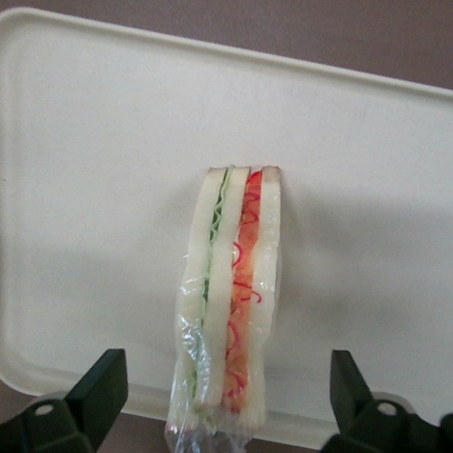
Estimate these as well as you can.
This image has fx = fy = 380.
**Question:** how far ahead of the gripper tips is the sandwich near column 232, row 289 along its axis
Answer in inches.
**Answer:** 1.4

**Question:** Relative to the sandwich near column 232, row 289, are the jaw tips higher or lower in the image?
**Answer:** Lower

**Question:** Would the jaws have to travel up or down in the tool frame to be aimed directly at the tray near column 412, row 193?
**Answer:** up

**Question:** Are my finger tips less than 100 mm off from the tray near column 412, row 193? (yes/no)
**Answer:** No

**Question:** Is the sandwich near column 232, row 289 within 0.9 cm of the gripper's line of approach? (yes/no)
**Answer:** No

